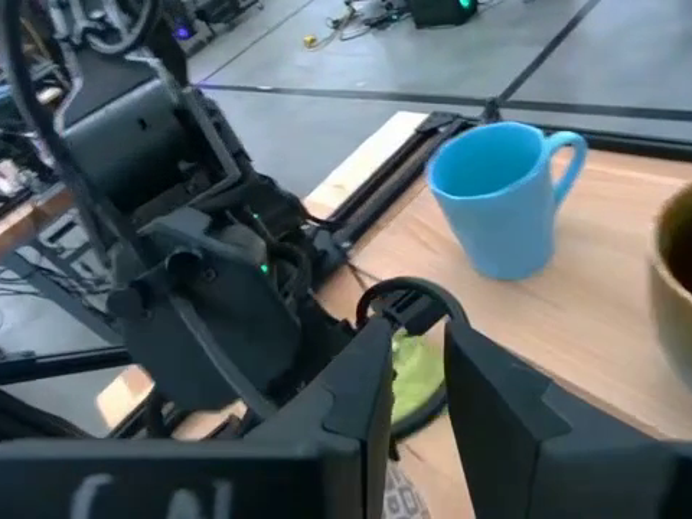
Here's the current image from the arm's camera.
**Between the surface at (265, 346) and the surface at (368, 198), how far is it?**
0.61 m.

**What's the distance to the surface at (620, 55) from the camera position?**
2.40 m.

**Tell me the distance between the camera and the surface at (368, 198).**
0.78 m.

